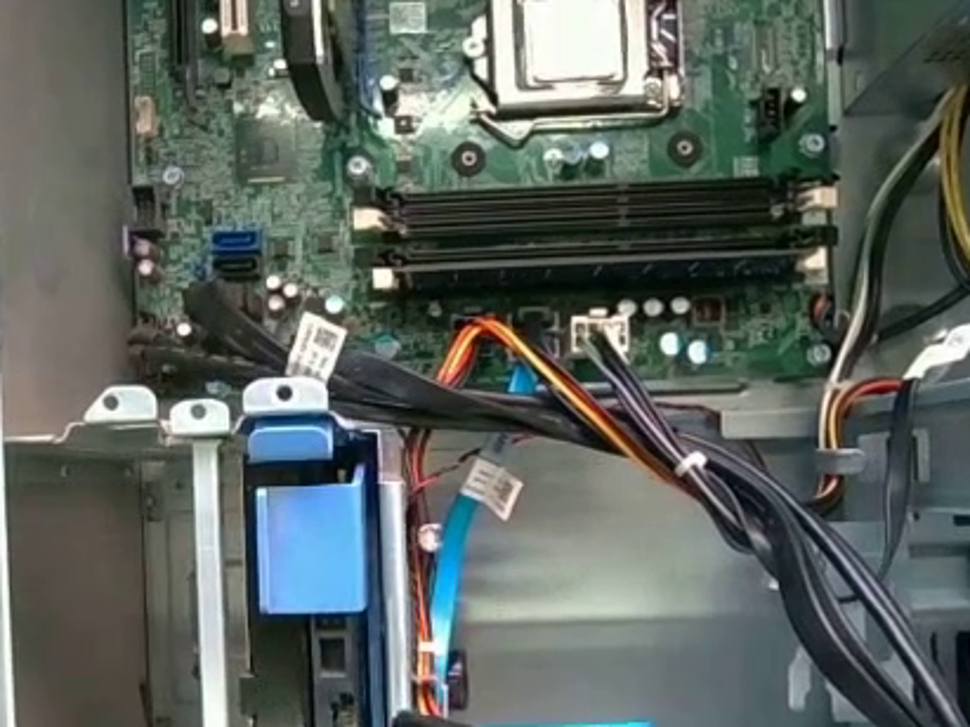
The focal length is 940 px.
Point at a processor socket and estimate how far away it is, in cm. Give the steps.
Location: (577, 48)
Edge pixels: (465, 43), (680, 39)
Apparent size = √((680 − 465)² + (43 − 39)²) = 215 px
Real size ≈ 7.5 cm
Distance = focal length × real size ÷ apparent size = 940 × 7.5 ÷ 215 = 32.8 cm
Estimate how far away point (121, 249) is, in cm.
32.0
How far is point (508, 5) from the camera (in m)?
0.322
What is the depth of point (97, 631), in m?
0.292
